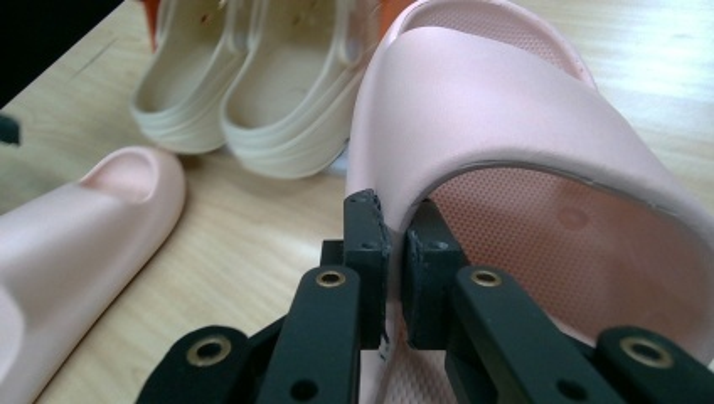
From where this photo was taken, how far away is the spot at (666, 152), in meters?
about 0.226 m
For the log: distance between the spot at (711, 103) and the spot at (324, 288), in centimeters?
about 29.8 cm
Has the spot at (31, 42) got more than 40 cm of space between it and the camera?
yes
